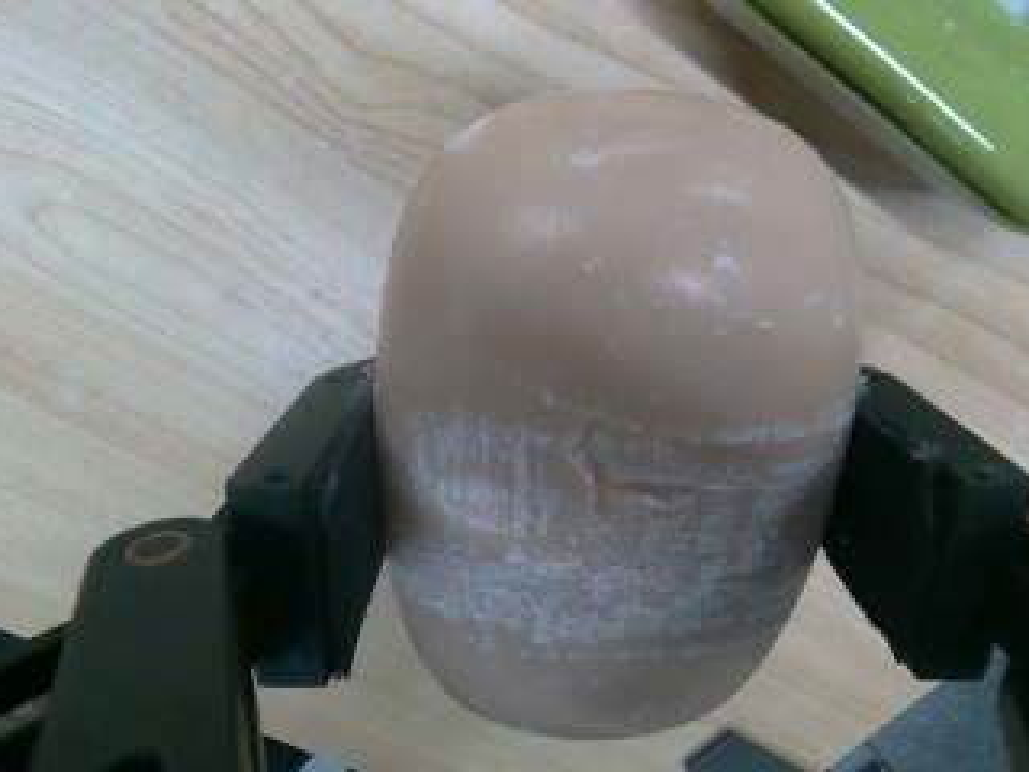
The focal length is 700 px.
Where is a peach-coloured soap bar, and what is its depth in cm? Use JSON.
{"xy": [619, 374], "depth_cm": 6.6}
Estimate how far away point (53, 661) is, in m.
0.062
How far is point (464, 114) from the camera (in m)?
0.131
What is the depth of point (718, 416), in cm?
6.8
